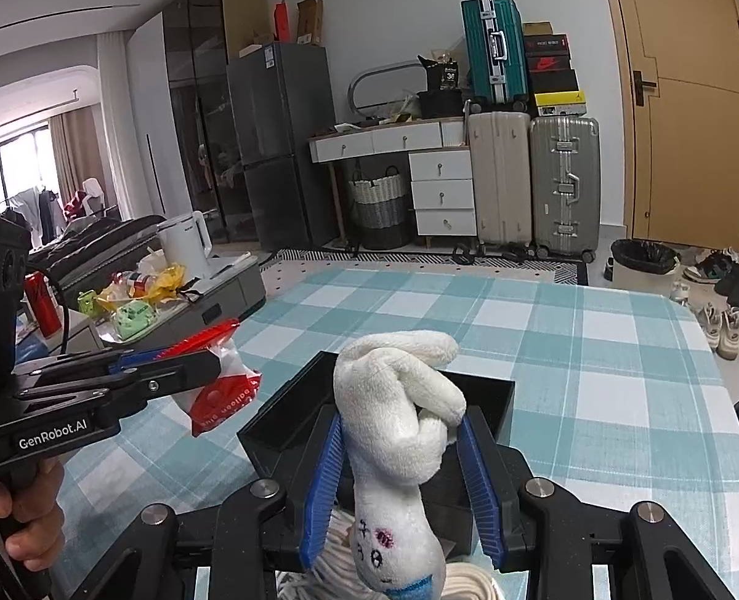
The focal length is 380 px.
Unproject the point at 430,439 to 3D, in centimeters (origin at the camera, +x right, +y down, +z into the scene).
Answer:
(1.7, 3.8, 9.8)

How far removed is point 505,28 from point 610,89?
732 mm

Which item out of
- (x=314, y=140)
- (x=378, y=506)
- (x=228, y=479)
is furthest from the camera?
(x=314, y=140)

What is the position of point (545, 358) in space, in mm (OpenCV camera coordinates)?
(199, 65, 392)

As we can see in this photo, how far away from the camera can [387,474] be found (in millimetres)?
98

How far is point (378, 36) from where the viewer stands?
2027mm

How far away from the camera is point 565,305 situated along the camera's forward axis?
488 millimetres

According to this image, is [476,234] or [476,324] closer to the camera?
[476,324]

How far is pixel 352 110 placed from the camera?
2.330 metres

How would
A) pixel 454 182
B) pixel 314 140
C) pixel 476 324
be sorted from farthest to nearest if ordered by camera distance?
1. pixel 314 140
2. pixel 454 182
3. pixel 476 324

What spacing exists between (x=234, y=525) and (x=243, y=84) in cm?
266.8

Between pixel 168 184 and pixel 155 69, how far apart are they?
1104mm

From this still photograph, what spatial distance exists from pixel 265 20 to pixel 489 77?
1.859 m

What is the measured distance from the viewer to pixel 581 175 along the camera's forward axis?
1.502 m

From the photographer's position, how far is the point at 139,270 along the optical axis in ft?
3.519

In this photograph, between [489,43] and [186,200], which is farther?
[186,200]

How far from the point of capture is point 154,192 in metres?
3.104

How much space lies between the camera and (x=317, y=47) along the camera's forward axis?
2.170 meters

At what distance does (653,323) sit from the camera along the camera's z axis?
40.6 cm

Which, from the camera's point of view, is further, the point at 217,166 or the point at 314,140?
the point at 217,166

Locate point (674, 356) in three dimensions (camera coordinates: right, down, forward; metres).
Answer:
(0.357, 0.061, 0.336)

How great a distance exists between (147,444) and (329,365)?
23.9 centimetres

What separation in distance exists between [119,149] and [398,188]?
9.060 feet
